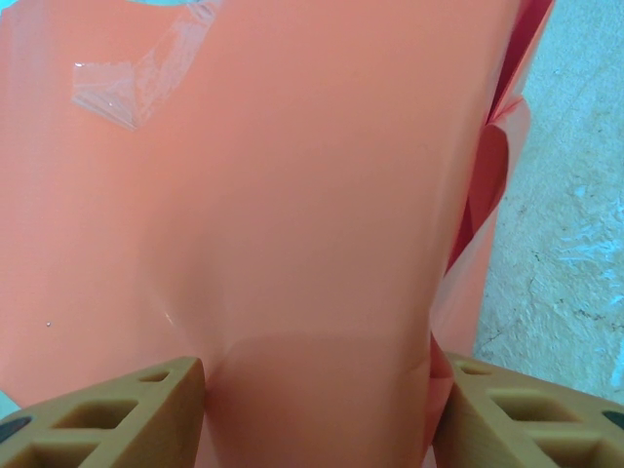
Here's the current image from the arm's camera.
the depth at the spot at pixel (x=268, y=25) in m? Leave out the unit.
0.096

Tell me if the spot at pixel (x=384, y=174) is beyond 0.1m from the camera.
No

How far is the spot at pixel (x=580, y=17) from me, looking through this camera in m? Leave out the unit.
0.129

Can you measure the spot at pixel (x=384, y=174) to the spot at pixel (x=63, y=319) in m? Leave out the unit.
0.117

What distance is the spot at pixel (x=129, y=302) from the camera at in m? Leave out the unit.
0.113

